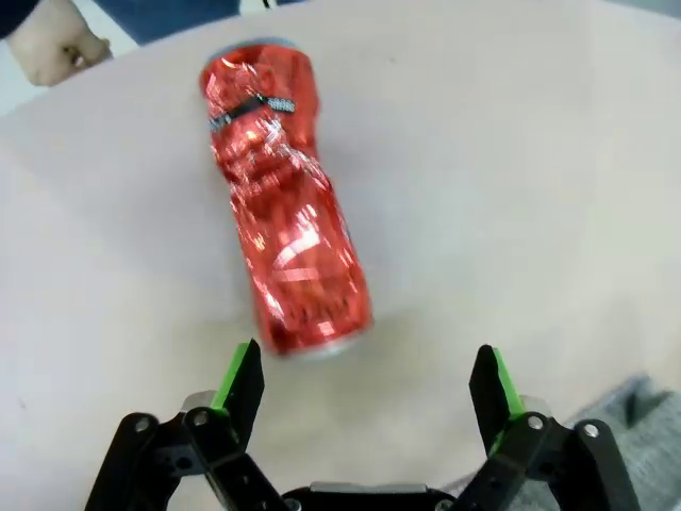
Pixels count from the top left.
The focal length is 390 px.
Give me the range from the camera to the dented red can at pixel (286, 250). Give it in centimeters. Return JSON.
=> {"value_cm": 14.4}
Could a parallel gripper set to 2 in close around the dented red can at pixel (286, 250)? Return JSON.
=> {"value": true}
